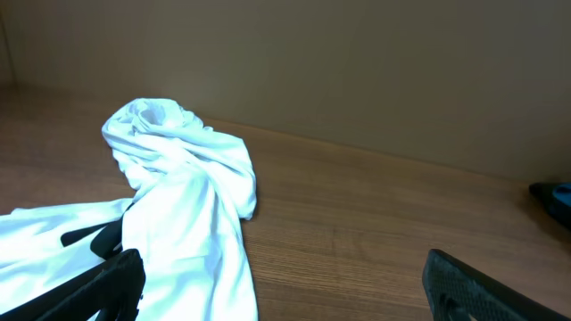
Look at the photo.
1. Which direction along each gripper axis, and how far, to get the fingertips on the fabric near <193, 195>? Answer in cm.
9.8 cm left, 9.5 cm down and 18.8 cm forward
